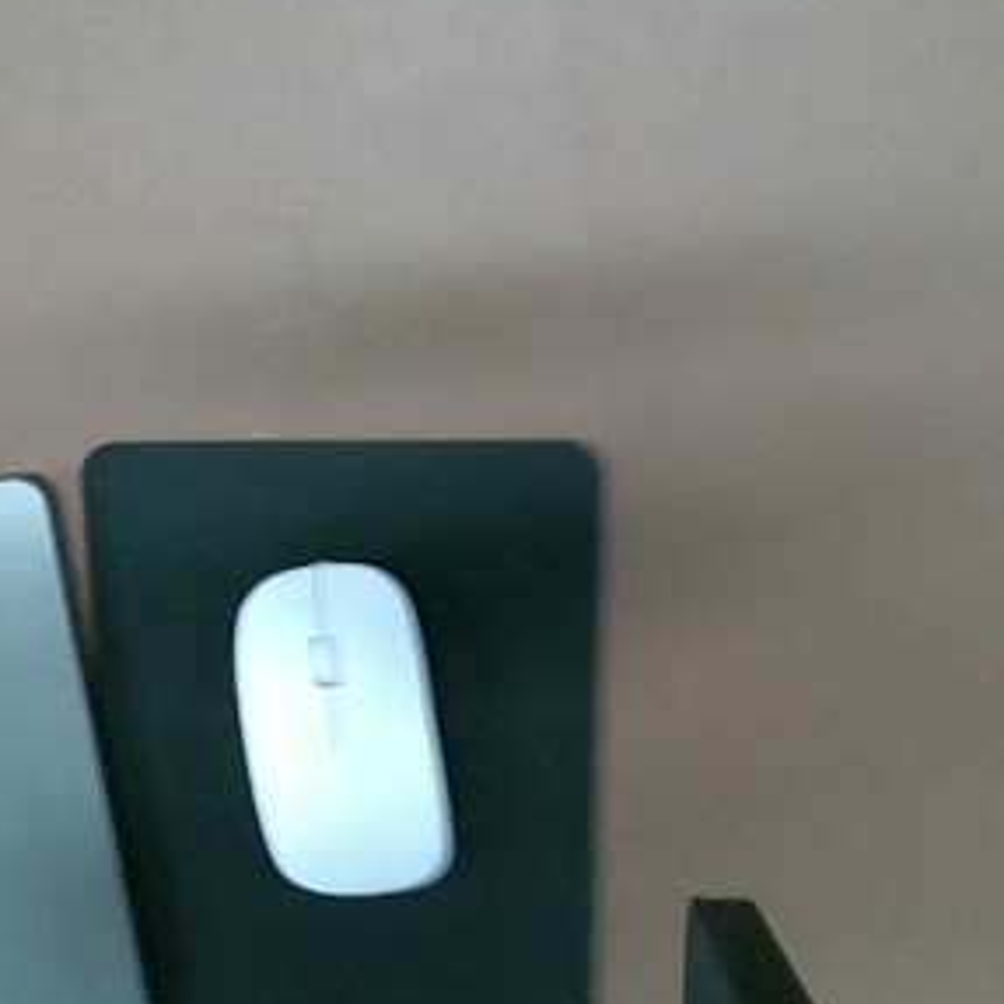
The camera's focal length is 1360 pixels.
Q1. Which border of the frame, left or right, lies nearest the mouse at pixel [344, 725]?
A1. left

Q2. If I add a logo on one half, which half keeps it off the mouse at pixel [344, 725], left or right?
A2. right

